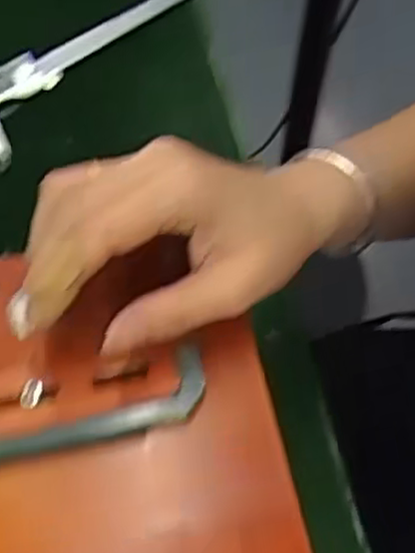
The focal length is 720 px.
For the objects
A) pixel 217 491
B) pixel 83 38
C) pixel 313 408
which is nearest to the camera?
pixel 217 491

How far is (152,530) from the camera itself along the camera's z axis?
0.28 metres

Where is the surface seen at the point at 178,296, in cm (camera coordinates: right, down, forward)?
(-1.1, 0.8, 27.7)

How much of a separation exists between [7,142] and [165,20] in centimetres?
15.6

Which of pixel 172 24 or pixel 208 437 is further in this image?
pixel 172 24

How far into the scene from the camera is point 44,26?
0.71m

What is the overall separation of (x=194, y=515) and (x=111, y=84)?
1.166ft

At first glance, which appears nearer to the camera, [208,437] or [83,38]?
[208,437]

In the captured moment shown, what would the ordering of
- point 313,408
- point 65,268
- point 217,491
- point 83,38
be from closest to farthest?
point 65,268
point 217,491
point 313,408
point 83,38

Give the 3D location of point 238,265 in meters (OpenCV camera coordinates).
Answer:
(0.012, -0.004, 0.287)

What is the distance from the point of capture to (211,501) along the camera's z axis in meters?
0.29

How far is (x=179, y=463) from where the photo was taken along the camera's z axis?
29.3 cm

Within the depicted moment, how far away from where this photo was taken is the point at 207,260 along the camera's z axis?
0.931ft

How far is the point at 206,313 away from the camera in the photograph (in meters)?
0.28

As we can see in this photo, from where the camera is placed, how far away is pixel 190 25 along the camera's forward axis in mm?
570

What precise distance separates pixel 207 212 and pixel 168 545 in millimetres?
133

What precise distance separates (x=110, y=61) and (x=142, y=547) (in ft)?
1.24

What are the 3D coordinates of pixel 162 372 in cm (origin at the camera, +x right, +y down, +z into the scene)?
(-1.9, 4.0, 29.6)

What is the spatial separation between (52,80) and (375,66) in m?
0.42

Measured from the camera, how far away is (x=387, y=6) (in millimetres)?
762

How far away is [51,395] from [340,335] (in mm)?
385

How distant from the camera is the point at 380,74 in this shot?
83.3cm

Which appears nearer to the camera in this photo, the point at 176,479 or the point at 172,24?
the point at 176,479
